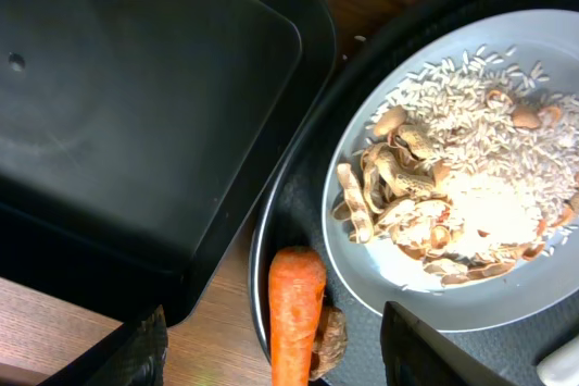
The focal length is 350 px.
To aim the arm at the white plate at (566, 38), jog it 14.0 cm to the right and 6.6 cm up.
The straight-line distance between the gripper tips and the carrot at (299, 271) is 10.1 cm.
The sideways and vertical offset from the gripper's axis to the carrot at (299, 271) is 1.3 cm to the right and 5.1 cm down.
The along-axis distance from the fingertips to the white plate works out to 11.4 cm.
